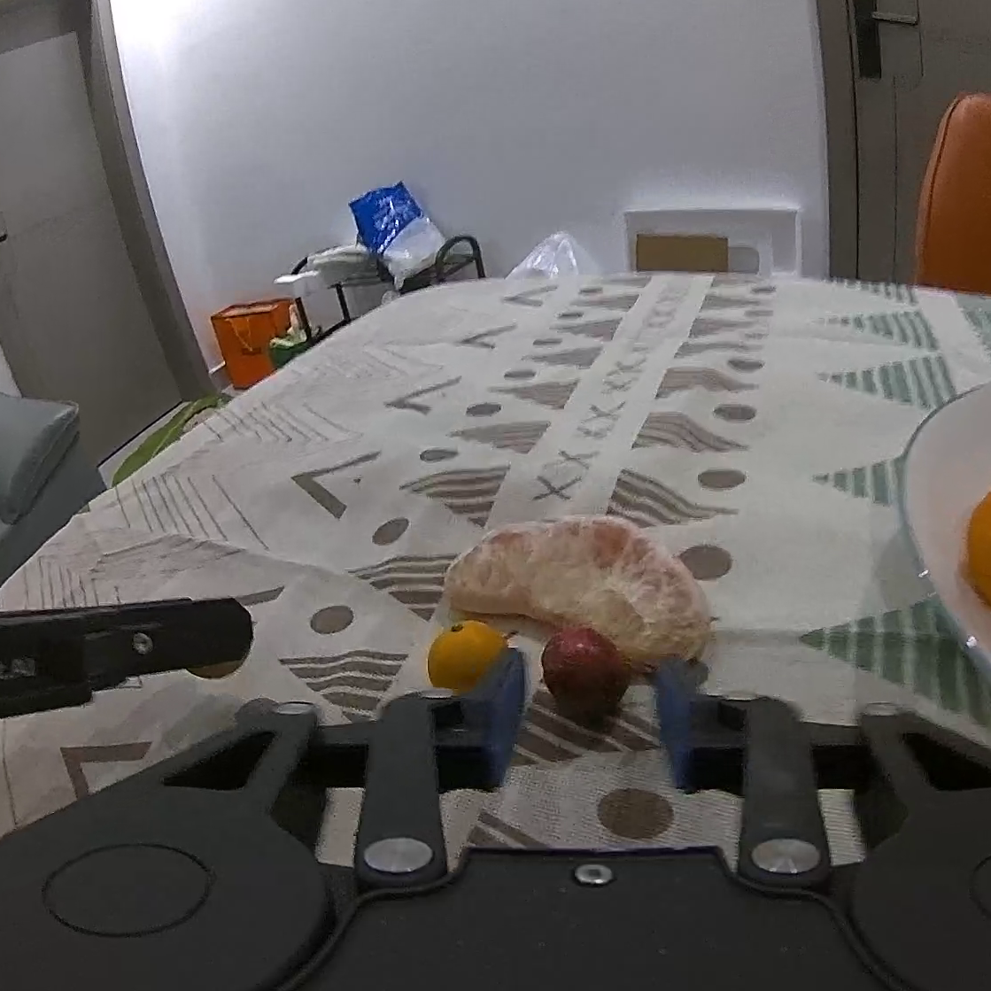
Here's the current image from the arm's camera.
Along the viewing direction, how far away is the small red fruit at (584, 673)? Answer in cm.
The camera is 16.9 cm from the small red fruit at (584, 673).
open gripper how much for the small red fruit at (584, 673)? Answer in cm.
2.5 cm or so.
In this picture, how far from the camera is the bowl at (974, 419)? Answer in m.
0.212 m, roughly.
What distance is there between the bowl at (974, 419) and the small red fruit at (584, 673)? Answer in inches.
Roughly 6.5 in in a straight line.
